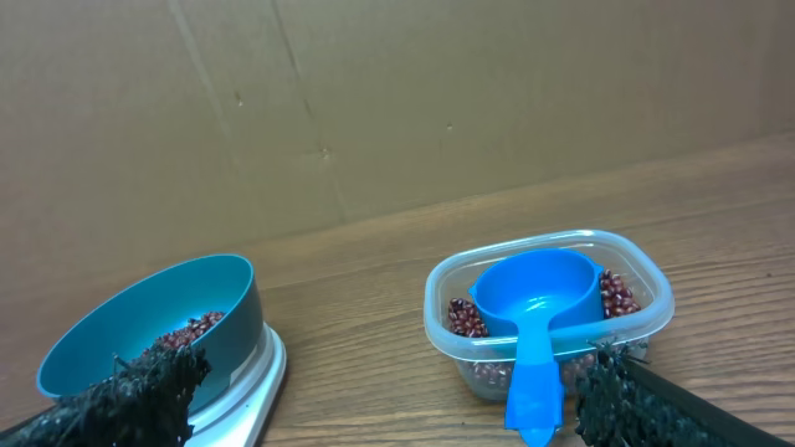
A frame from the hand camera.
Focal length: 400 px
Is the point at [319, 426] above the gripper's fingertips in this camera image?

No.

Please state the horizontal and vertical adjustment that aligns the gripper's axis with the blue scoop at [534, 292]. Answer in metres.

Right: 0.113m, down: 0.116m.

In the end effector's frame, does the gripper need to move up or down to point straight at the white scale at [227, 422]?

Down.

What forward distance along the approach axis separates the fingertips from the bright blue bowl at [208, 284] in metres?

0.270m.

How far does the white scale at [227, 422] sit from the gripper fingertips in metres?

0.277m.

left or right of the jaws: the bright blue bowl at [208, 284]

Left.

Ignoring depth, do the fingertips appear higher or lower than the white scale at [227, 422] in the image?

Higher.

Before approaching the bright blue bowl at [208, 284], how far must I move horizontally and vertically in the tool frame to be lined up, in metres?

Left: 0.190m, down: 0.156m.

